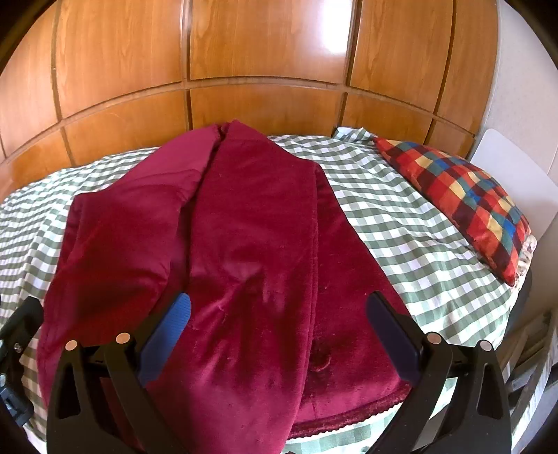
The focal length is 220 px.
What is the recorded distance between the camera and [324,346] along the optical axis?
5.85 inches

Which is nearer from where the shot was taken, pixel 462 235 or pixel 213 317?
pixel 213 317

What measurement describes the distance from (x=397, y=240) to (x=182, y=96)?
1.623 feet

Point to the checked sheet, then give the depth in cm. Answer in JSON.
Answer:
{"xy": [419, 244], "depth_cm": 25.8}

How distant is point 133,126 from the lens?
377 mm

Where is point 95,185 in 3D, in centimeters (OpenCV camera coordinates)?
(-34.8, -9.4, 29.5)

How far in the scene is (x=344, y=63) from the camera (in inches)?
14.86

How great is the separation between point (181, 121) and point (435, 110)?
0.761 m

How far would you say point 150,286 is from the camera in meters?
0.159

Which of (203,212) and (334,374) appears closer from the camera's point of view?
(334,374)

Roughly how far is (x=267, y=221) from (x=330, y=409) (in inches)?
6.81

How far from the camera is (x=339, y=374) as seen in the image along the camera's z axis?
13.2cm

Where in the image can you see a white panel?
[516,168]

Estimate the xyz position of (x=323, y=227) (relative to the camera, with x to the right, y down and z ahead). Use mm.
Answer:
(49, -7, 235)

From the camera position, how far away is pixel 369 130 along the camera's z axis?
535mm

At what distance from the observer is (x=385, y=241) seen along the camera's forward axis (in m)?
0.268

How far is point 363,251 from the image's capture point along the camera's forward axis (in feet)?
0.707

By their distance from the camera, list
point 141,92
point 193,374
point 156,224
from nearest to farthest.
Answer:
point 193,374, point 156,224, point 141,92

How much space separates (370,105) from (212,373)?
63.9 centimetres
